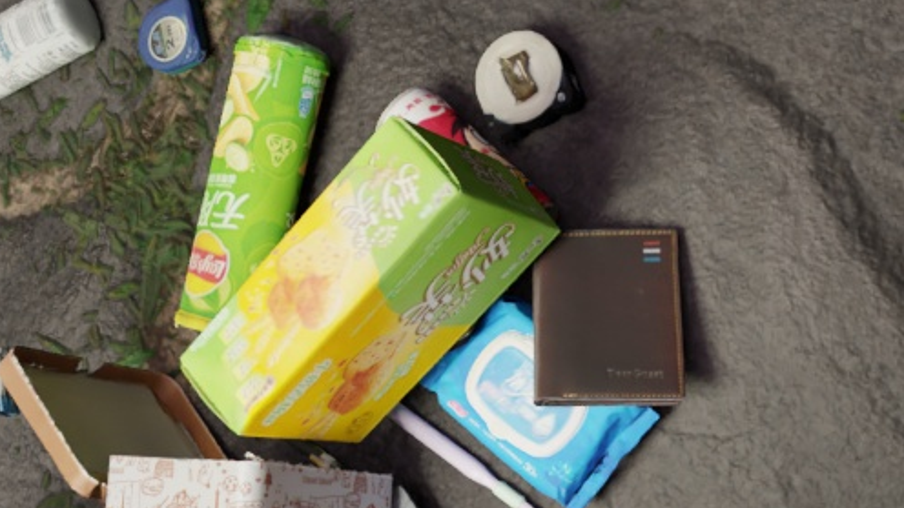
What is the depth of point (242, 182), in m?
1.18
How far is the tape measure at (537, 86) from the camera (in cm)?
113.7
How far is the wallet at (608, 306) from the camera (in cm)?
108.7
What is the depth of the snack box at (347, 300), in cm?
105.4
